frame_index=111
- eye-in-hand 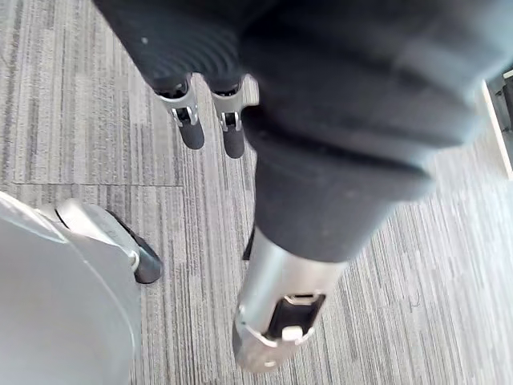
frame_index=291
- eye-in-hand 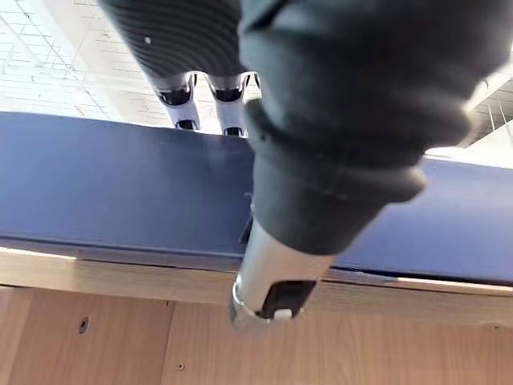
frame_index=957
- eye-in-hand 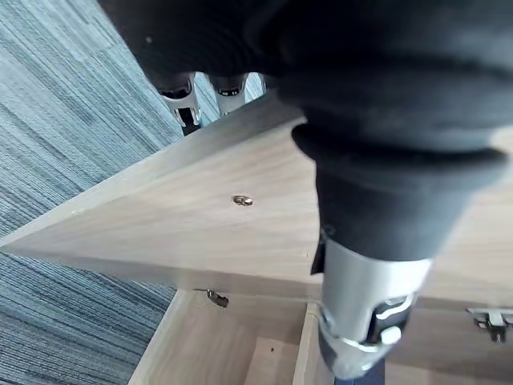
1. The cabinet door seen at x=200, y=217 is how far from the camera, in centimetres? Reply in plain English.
The cabinet door seen at x=200, y=217 sits 12.7 centimeters from the camera.
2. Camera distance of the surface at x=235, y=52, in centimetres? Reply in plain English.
The distance between the lens and the surface at x=235, y=52 is 6.8 centimeters.
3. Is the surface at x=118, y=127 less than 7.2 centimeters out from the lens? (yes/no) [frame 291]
No
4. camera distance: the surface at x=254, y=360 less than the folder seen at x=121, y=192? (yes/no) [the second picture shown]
No
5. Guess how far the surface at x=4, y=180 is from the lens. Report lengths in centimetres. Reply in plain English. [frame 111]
The surface at x=4, y=180 is at a depth of 42.5 centimeters.
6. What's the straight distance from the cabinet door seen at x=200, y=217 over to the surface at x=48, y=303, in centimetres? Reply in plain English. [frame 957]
The actual distance between the cabinet door seen at x=200, y=217 and the surface at x=48, y=303 is close to 59.1 centimeters.
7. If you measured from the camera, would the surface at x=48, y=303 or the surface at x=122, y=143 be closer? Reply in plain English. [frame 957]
Of the surface at x=122, y=143 and the surface at x=48, y=303, the one nearer the lens is the surface at x=48, y=303.
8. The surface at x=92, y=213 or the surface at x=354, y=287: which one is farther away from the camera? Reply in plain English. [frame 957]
Comparing the surface at x=354, y=287 and the surface at x=92, y=213, the more distant object is the surface at x=92, y=213.
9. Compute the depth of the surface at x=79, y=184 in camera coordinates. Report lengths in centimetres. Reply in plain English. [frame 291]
The depth at the surface at x=79, y=184 is 10.0 centimeters.
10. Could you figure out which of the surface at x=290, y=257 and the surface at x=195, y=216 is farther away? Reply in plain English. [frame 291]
For the surface at x=290, y=257 versus the surface at x=195, y=216, the deeper object is the surface at x=195, y=216.
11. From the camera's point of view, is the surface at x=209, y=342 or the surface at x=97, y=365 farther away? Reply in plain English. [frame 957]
Of the surface at x=97, y=365 and the surface at x=209, y=342, the more remote from the camera is the surface at x=209, y=342.
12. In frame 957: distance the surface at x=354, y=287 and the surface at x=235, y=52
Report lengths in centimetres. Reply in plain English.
The 3D distance between the surface at x=354, y=287 and the surface at x=235, y=52 comes to 7.1 centimeters.
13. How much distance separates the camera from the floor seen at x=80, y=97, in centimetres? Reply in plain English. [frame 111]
The z-distance from the camera to the floor seen at x=80, y=97 is 51.1 centimeters.
